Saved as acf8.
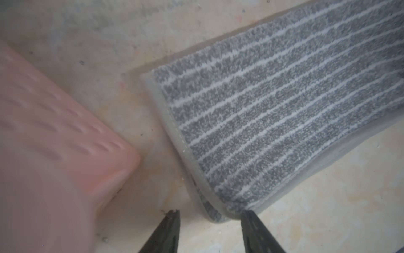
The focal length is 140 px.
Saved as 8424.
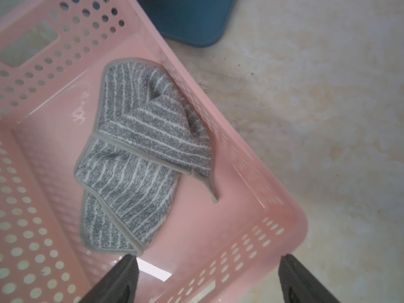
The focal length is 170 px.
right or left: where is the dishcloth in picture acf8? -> Right
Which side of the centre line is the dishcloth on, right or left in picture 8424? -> Left
